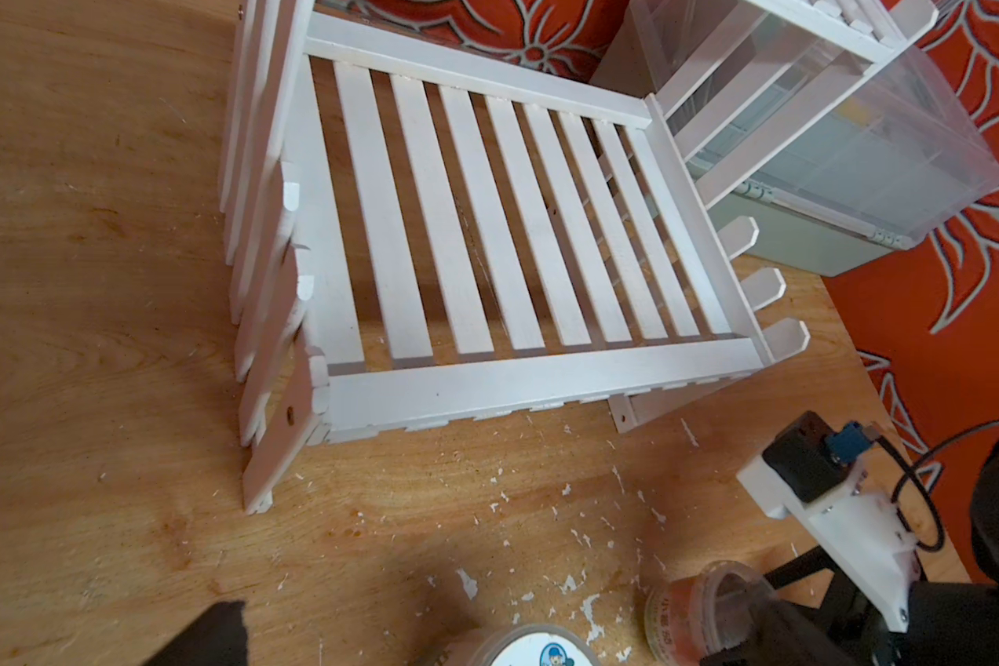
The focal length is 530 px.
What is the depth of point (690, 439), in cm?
48.1
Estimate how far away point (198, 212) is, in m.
0.35
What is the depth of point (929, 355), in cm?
69.4
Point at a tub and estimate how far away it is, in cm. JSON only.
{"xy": [701, 613], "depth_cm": 34.2}
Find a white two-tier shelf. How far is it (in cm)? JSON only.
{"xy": [503, 236], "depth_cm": 26.8}
